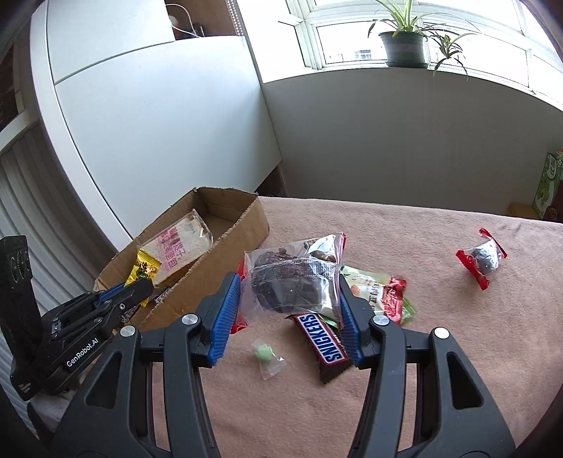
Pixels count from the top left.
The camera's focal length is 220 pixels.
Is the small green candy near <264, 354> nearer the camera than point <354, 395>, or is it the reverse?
point <354, 395>
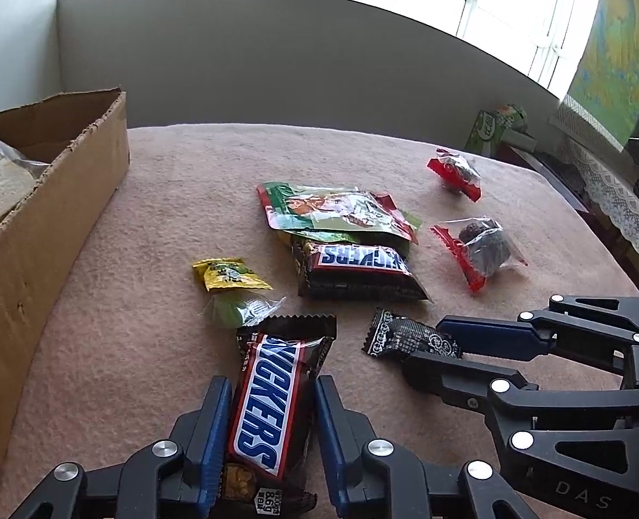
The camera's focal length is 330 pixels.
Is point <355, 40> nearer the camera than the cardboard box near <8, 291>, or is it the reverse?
the cardboard box near <8, 291>
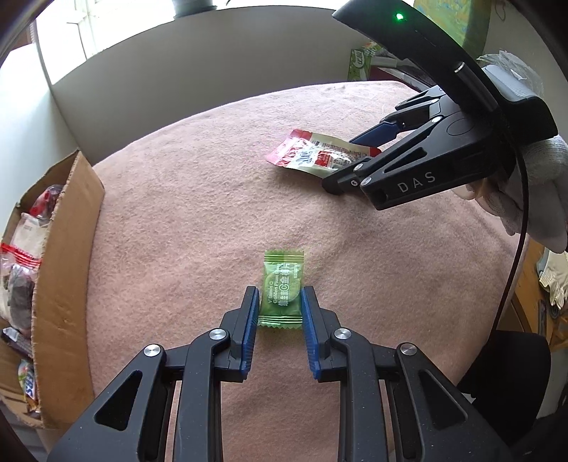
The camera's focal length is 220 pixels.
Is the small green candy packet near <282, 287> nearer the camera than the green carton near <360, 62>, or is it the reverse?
the small green candy packet
